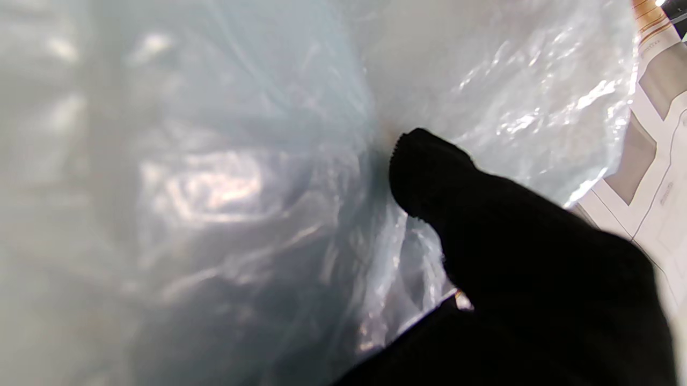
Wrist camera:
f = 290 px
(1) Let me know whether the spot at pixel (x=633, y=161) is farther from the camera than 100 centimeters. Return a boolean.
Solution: false
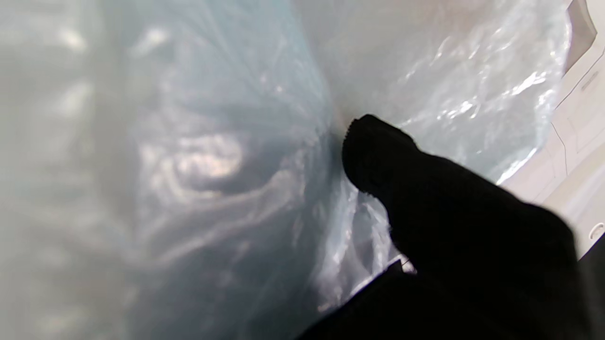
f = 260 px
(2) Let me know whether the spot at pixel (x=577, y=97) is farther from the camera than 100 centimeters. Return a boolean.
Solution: false
